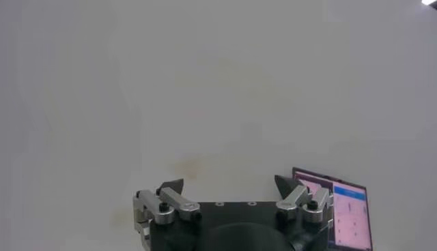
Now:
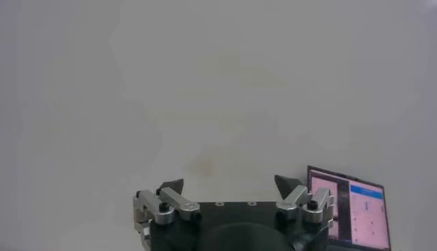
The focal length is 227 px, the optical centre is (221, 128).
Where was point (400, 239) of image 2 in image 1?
[381, 239]
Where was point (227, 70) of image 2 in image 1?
[213, 70]
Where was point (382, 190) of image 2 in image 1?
[364, 191]
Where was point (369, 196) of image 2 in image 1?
[352, 197]
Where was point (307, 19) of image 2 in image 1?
[293, 22]
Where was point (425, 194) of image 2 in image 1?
[405, 195]
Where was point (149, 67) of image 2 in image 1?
[132, 65]
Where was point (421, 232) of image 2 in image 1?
[400, 232]
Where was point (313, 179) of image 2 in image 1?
[298, 180]
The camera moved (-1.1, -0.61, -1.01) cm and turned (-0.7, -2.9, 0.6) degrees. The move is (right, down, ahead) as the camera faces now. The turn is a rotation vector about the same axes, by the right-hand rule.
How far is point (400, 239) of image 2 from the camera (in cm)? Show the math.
Same point in image 1: (381, 239)
Lens distortion: small
With the camera's turn undone = (381, 239) rotated by (0.7, 2.9, -0.6) degrees = (399, 238)
Parallax in x = 399 - 400 = -1 px, too small to triangulate
Estimated depth ≈ 91.4 cm
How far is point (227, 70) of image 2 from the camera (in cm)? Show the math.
Same point in image 1: (213, 70)
Lens distortion: small
With the camera's turn undone = (213, 70) rotated by (0.7, 2.9, -0.6) degrees = (224, 67)
Parallax in x = 224 - 227 = -3 px, too small to triangulate
Estimated depth ≈ 79.4 cm
